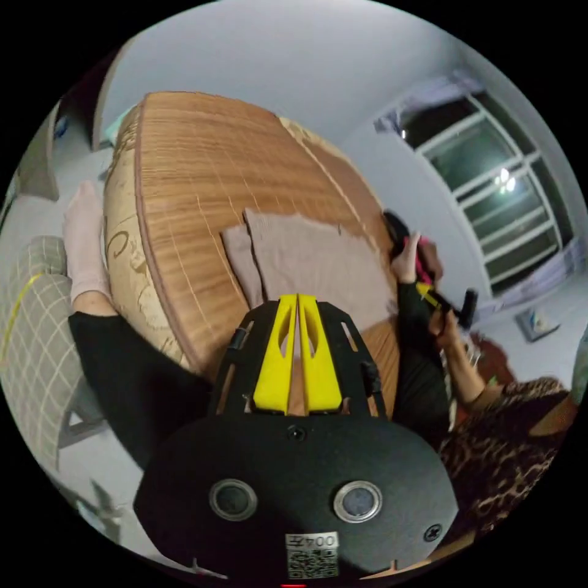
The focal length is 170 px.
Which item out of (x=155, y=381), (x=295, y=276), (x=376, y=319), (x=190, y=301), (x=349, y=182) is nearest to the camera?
(x=155, y=381)

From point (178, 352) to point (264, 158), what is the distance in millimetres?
707

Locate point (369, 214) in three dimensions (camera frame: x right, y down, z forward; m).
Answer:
(0.479, -0.569, 1.022)

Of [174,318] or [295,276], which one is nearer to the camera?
[174,318]

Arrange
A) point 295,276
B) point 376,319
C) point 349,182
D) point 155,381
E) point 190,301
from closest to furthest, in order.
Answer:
point 155,381 < point 190,301 < point 295,276 < point 376,319 < point 349,182

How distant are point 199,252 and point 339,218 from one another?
0.612m

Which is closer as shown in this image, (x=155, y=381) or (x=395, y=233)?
(x=155, y=381)

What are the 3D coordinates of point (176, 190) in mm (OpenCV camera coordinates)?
(-279, -250, 292)

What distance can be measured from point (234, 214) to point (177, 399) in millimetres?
401

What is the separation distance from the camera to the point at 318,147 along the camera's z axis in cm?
101.6

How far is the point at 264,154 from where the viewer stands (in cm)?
55.3

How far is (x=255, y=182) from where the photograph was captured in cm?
45.9

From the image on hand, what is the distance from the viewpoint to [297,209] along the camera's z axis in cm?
53.9

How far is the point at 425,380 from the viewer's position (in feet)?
1.740

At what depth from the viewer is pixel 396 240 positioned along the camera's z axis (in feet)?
3.608

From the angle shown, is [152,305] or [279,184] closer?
[152,305]

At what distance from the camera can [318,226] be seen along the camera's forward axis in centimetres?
56.6

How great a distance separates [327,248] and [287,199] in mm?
215

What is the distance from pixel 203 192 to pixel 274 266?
0.260 m

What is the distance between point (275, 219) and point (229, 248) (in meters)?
0.183

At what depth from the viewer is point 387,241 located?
1069 millimetres

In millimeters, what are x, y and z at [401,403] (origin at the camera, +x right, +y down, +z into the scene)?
(407, 405, 533)

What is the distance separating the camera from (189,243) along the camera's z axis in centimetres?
28.8
